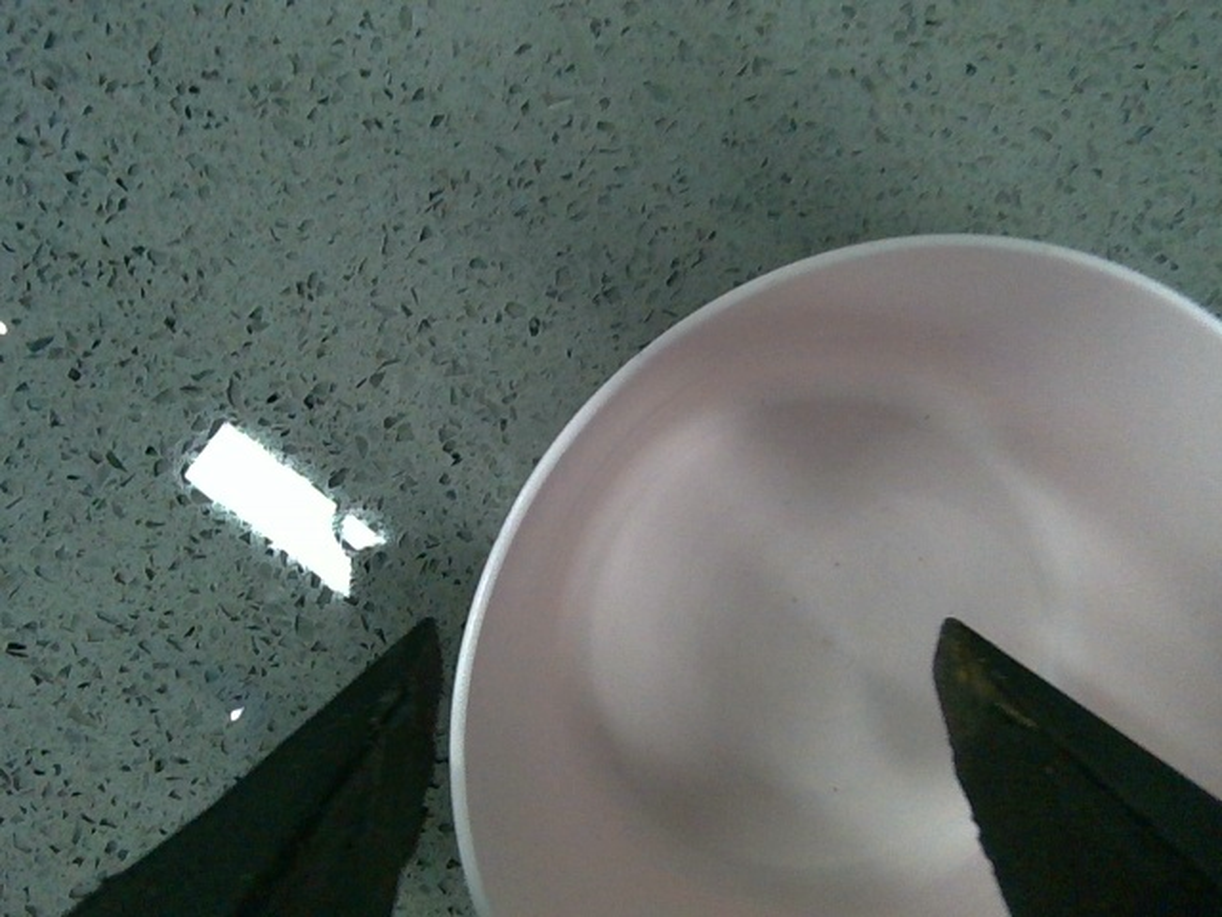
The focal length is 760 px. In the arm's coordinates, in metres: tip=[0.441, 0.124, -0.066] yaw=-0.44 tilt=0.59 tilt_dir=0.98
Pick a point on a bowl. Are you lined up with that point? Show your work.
Bowl: pixel (571, 444)
Spot straight below the gripper: (639, 609)
Error right in the image ≈ -0.015 m
Error up in the image ≈ 0.024 m
Image right, in the arm's axes = (cos(yaw), sin(yaw)) = (cos(-0.44), sin(-0.44)) = (0.905, -0.426)
Image up, in the arm's axes = (-sin(yaw), cos(yaw)) = (0.426, 0.905)
Move = error right · image right + error up · image up = -0.015 · (0.905, -0.426) + 0.024 · (0.426, 0.905) = (-0.003, 0.028) m
New position = tip + move = (0.441, 0.124) + (-0.003, 0.028) = (0.438, 0.152) m
Distance to move = √((-0.003)² + 0.028²) = 0.028 m
Lined up (within 0.02 m)? 0.028 ≥ 0.02, so no
